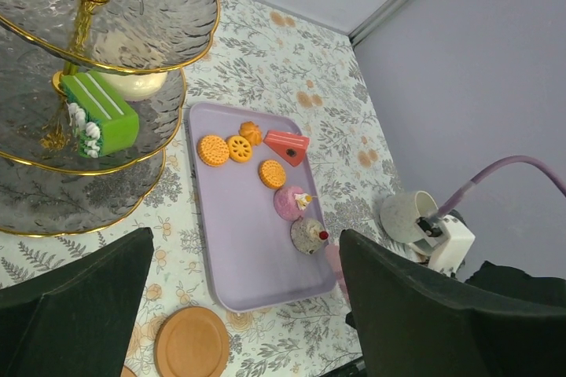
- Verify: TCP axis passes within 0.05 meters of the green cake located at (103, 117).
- nope
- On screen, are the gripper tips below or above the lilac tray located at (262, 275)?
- In the 2D image, the gripper tips are above the lilac tray located at (262, 275).
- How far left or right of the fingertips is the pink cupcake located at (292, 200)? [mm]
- Just about 64 millimeters to the right.
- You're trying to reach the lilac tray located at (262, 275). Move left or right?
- Confirmed: right.
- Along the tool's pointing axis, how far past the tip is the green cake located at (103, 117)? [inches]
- Approx. 4.9 inches.
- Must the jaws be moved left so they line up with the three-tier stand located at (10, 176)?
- yep
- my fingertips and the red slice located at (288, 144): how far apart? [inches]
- 16.5 inches.
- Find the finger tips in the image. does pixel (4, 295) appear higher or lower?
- Pixel (4, 295) is lower in the image.
